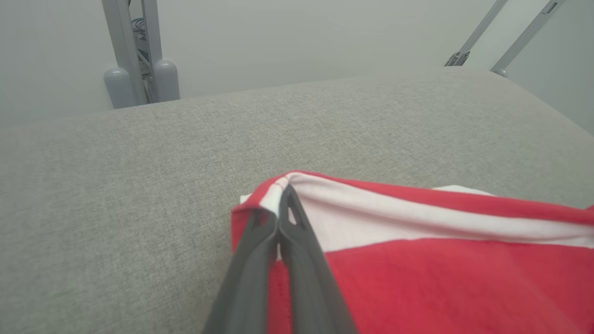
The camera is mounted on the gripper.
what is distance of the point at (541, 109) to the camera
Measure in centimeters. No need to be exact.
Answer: 39 cm
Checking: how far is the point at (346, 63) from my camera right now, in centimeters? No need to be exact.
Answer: 66 cm
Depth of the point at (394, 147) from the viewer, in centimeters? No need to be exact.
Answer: 22 cm
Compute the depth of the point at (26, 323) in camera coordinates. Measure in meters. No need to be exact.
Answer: 0.09 m
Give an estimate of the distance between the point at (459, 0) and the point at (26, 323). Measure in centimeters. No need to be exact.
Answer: 94 cm
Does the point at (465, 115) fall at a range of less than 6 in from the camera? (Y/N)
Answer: N
